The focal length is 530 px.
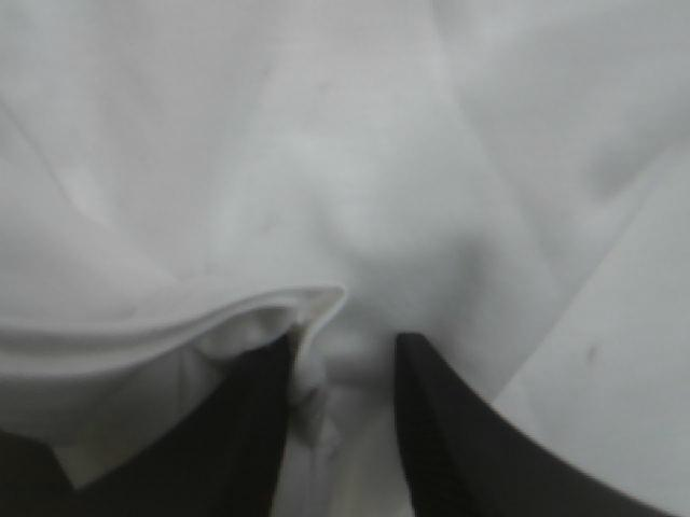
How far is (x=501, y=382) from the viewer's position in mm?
135

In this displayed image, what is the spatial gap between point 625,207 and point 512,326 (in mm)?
41

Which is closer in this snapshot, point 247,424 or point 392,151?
point 247,424

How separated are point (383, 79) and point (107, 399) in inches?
3.81

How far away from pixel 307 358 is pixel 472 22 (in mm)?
88

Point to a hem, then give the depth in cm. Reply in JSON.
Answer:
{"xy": [314, 296], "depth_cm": 12.9}

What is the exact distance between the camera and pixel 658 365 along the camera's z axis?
0.14 metres

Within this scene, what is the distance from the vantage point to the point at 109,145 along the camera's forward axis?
0.396ft

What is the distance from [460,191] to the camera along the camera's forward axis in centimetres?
12.6

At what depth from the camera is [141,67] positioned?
0.12 metres

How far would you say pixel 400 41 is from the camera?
12.1 centimetres

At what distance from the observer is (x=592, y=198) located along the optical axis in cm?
13.1

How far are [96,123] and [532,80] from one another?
0.327 feet

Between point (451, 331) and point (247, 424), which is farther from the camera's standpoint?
point (451, 331)

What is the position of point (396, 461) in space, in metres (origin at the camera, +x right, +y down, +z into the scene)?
(0.014, 0.056, 0.131)

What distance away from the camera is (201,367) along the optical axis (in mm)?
126

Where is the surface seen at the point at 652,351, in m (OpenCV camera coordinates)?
(0.081, 0.031, 0.140)
